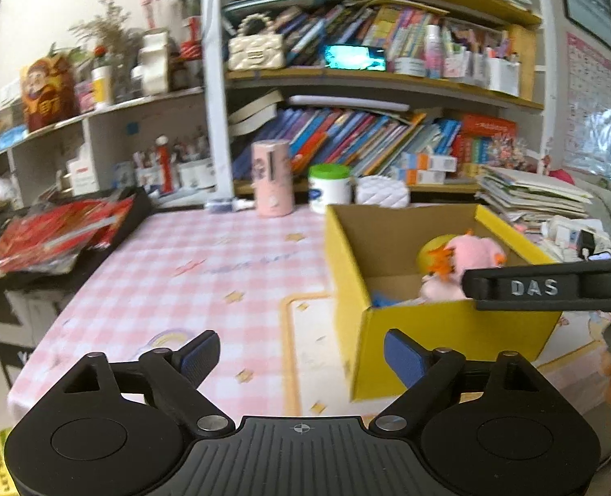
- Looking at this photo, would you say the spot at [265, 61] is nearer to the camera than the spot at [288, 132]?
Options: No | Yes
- Yes
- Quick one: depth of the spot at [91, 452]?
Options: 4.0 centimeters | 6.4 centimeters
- 4.0 centimeters
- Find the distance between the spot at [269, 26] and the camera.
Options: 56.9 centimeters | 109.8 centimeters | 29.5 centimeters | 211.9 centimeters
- 56.9 centimeters
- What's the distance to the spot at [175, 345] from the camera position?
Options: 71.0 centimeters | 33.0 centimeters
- 33.0 centimeters
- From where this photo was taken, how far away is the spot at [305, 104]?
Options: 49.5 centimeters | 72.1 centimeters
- 72.1 centimeters
